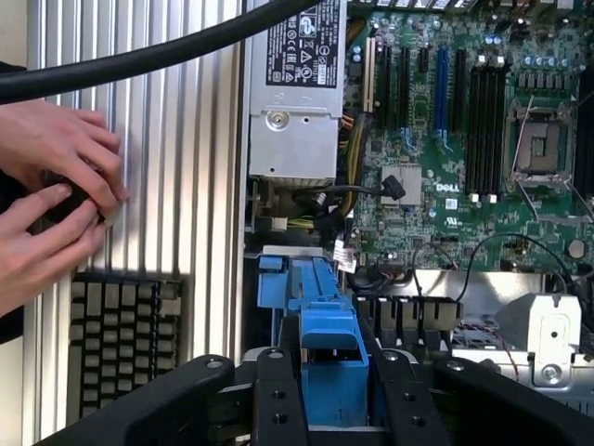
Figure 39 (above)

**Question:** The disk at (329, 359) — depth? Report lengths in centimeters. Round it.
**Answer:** 12 centimeters

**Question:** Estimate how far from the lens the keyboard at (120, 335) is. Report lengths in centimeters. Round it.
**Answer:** 40 centimeters

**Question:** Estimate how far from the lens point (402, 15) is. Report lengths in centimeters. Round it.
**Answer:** 40 centimeters

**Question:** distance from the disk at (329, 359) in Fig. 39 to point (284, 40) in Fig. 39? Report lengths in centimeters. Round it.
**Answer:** 23 centimeters

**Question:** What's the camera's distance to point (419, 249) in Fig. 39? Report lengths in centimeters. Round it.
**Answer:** 42 centimeters

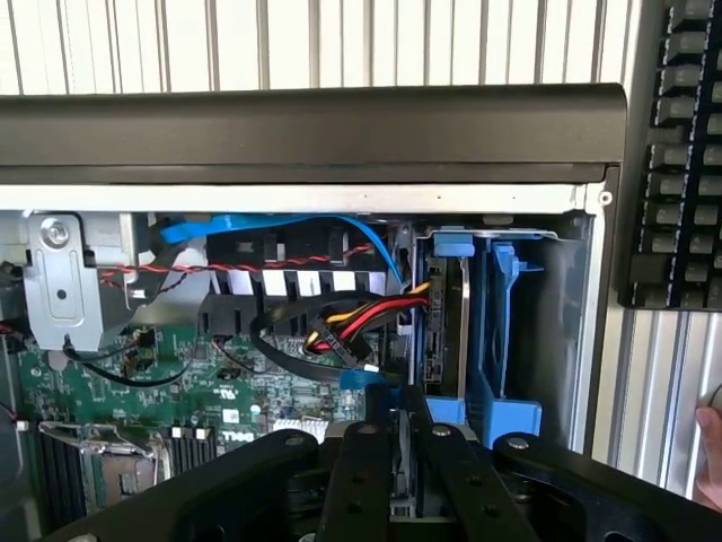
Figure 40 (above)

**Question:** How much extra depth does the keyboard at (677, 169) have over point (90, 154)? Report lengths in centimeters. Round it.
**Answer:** 11 centimeters

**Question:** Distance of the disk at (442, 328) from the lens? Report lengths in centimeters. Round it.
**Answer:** 20 centimeters

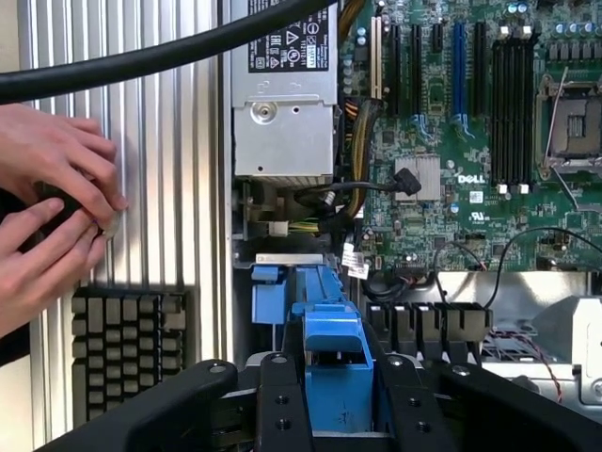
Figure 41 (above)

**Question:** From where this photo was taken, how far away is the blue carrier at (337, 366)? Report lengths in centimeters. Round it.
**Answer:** 11 centimeters

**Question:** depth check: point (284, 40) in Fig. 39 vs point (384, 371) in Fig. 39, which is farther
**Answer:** point (284, 40) in Fig. 39

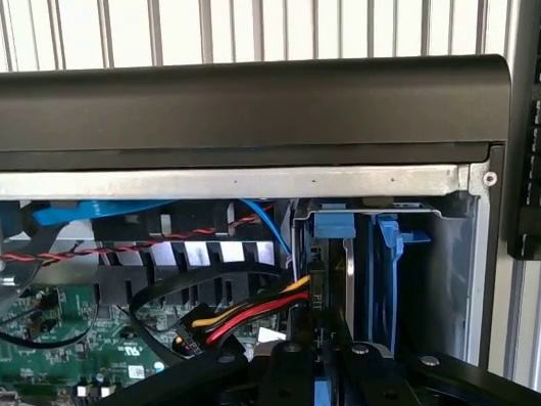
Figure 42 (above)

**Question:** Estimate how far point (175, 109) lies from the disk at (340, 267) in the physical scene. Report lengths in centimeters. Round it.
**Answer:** 9 centimeters

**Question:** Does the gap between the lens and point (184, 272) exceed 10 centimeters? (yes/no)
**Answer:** yes

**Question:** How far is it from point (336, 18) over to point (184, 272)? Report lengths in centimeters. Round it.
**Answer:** 21 centimeters

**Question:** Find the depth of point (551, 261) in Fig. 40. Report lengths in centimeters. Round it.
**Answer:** 22 centimeters

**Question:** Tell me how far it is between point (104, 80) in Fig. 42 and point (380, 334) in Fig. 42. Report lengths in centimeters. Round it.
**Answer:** 17 centimeters

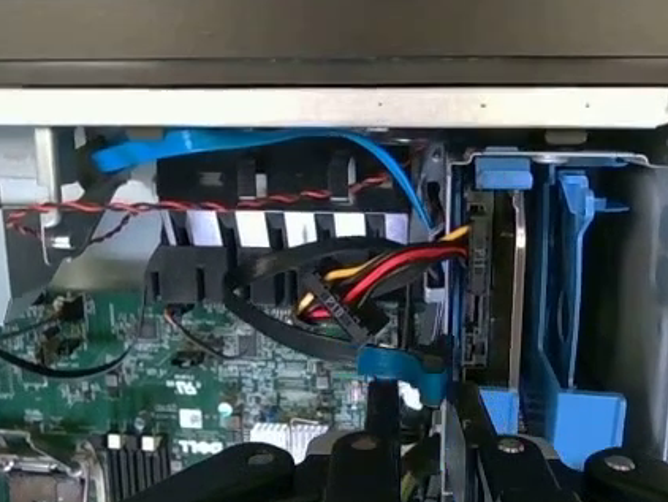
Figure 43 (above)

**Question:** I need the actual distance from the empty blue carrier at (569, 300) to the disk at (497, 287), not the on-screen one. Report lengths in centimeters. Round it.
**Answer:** 4 centimeters

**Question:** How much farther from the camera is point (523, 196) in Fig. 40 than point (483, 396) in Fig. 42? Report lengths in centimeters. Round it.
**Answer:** 8 centimeters

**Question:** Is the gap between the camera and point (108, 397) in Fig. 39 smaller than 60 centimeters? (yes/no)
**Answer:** yes

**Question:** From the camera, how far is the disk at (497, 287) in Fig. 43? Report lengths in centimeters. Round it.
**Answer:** 20 centimeters

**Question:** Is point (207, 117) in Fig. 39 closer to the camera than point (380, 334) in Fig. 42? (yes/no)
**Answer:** no

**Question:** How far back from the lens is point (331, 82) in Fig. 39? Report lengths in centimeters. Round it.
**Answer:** 26 centimeters

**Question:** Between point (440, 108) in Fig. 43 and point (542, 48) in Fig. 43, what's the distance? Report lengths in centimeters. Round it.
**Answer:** 3 centimeters

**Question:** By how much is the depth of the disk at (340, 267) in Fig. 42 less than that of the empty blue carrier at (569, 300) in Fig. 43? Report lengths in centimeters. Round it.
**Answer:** 5 centimeters

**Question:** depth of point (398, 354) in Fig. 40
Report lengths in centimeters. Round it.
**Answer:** 29 centimeters

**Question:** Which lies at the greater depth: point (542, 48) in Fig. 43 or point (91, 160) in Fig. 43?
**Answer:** point (91, 160) in Fig. 43

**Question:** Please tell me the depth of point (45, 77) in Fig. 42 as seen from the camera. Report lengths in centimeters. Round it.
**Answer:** 16 centimeters

